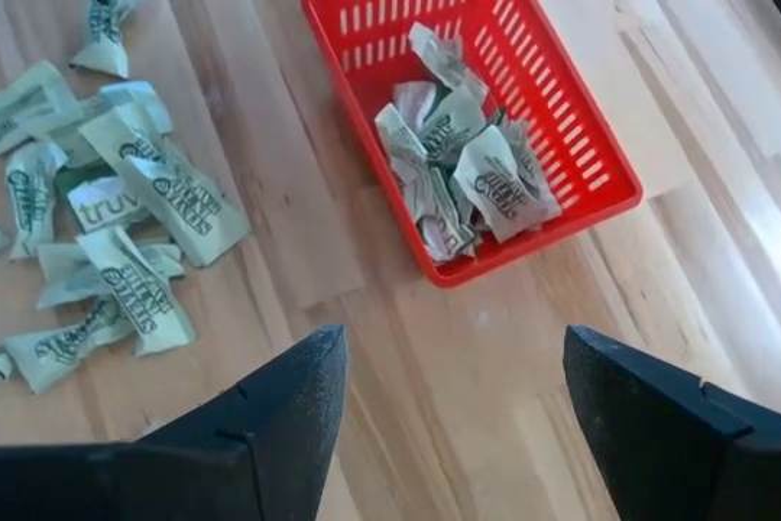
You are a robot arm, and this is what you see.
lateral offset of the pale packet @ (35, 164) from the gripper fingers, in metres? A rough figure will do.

left by 0.19 m

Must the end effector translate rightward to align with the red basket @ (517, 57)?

yes

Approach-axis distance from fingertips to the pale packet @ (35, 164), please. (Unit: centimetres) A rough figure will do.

13 cm

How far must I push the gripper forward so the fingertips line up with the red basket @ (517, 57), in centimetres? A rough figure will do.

18 cm

